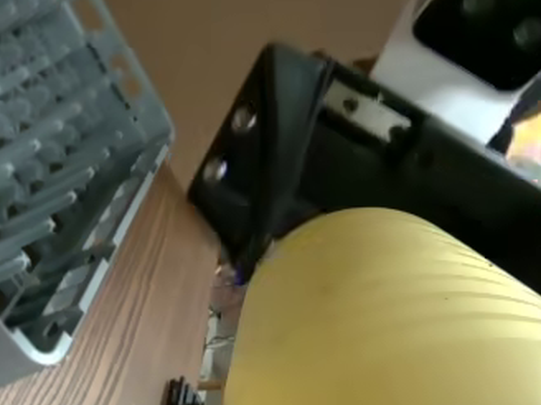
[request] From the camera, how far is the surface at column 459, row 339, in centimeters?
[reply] 6.7
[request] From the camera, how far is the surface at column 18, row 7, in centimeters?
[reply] 58.8
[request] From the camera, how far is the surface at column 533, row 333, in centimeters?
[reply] 7.0
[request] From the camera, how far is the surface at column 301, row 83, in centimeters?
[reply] 15.9
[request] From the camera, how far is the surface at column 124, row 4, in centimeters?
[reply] 75.0
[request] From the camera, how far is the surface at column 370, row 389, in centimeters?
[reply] 6.2
